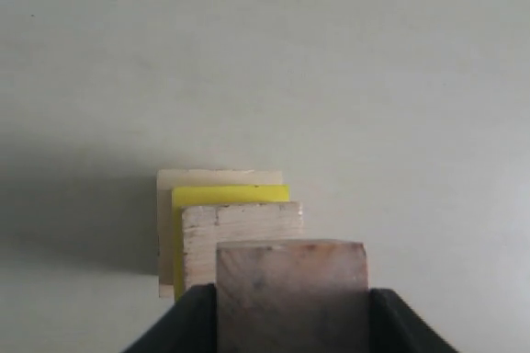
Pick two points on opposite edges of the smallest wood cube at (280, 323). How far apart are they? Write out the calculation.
Actual size ~ 3.7 cm
Endpoints: (218, 324), (367, 322)
Size in the image = sqrt((367 - 218)**2 + (324 - 322)**2) = 149 px
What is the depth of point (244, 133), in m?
0.37
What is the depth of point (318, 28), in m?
0.39
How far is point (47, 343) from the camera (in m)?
0.33
